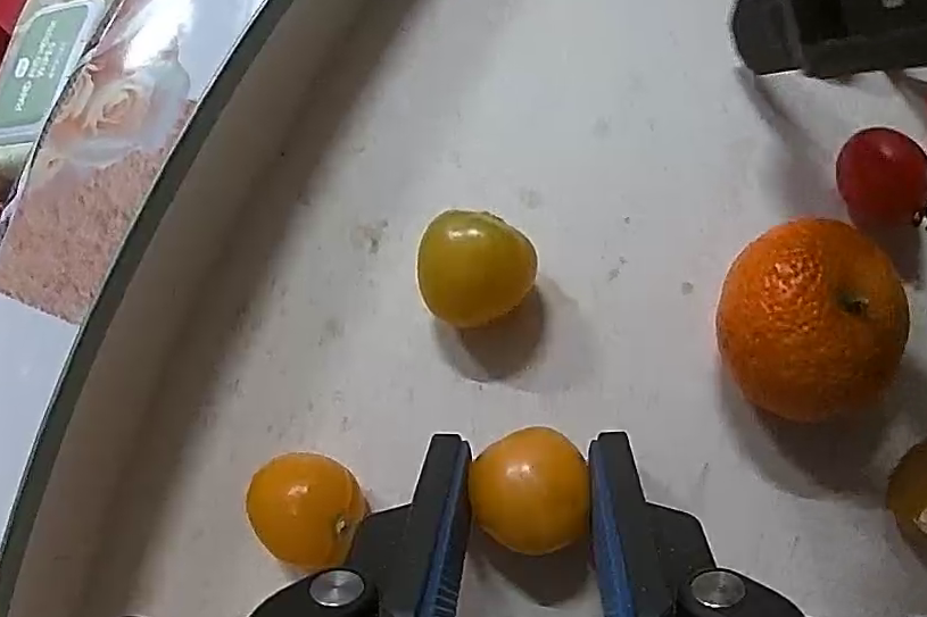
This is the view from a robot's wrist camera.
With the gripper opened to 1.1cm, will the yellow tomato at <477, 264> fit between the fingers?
No.
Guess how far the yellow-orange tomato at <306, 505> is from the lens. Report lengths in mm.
I'd say 112mm.
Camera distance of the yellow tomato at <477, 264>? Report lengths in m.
I'd estimate 0.124m.
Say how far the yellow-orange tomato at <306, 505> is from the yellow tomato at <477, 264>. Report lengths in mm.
Close to 52mm.
